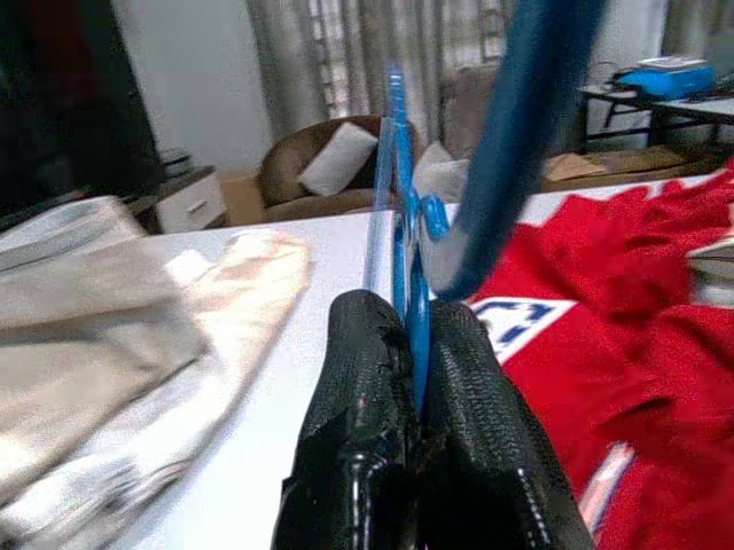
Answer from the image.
What distance is the surface at [301, 244] from the camera at? (Unit: centimeters) Answer in JSON.
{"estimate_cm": 61.5}

Tell me how far into the scene the surface at [215, 315] sits, measured from the camera. (Unit: centimeters) Answer in JSON.
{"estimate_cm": 46.0}

Which would the camera see as farther away: the surface at [535, 235] or the surface at [575, 291]? Answer in JSON.
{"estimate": "surface at [535, 235]"}

Can you tell how far the surface at [215, 516] is from the camera? (Unit: centimeters) Answer in JSON.
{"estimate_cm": 27.3}

What's the range from the camera to the surface at [194, 330]? (Unit: centimeters) Answer in JSON.
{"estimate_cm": 39.7}

what is distance of the surface at [257, 532] to the camera
(Unit: centimeters) Answer in JSON.
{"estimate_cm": 25.9}

